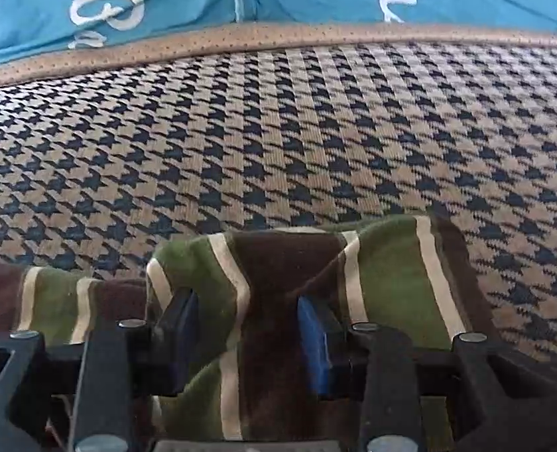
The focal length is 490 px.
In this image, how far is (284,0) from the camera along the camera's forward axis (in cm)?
43.9

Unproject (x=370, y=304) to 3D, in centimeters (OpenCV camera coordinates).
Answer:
(2.8, 2.4, 14.6)

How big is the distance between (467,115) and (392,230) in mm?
193

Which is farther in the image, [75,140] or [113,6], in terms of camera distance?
[113,6]

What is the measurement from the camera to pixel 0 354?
3.07 inches

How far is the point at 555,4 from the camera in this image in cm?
45.5

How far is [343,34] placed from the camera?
1.415 feet

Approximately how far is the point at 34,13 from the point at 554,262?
496 millimetres

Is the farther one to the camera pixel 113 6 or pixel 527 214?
pixel 113 6

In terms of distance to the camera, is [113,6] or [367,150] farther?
[113,6]

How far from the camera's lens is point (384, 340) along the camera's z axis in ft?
0.305

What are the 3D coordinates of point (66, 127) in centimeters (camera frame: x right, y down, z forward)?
(-15.7, -7.2, 33.8)

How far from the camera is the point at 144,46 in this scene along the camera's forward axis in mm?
430

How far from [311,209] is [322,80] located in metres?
0.152

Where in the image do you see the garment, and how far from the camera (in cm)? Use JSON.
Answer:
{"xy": [382, 256], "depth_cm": 16.1}

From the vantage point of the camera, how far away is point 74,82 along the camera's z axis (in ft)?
1.333

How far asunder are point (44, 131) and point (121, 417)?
0.326 meters

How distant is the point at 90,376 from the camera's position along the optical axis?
7.4 centimetres
